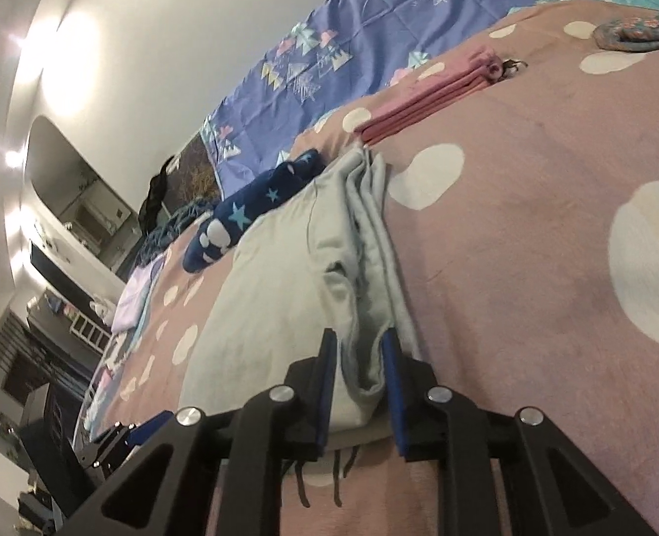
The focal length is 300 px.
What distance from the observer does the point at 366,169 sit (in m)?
0.266

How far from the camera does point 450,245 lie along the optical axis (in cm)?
15.8

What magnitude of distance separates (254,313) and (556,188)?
219 mm

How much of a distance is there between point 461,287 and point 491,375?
49 millimetres

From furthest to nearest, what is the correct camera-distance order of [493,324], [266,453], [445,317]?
[445,317], [493,324], [266,453]

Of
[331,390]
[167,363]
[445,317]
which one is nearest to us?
[331,390]

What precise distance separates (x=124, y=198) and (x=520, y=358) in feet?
7.769

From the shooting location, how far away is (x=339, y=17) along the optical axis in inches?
32.08

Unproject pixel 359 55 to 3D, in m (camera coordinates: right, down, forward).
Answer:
(0.088, -0.728, 0.854)

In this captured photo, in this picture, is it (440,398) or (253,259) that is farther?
(253,259)

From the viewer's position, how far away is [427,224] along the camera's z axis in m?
0.184

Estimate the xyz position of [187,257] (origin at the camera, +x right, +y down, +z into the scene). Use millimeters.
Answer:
(-346, -22, 682)

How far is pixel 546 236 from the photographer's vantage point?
113 millimetres

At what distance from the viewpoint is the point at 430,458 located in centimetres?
6.5

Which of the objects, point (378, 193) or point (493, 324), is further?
point (378, 193)

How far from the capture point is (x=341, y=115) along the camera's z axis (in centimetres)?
66.2

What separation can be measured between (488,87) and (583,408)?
31.4 centimetres

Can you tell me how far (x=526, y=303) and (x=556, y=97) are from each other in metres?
0.170

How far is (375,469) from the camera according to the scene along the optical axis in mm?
115

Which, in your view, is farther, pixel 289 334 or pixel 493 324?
pixel 289 334

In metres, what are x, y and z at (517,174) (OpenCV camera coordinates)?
(0.109, -0.054, 0.146)

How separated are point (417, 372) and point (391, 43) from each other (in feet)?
3.509

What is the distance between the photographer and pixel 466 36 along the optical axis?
0.664 m
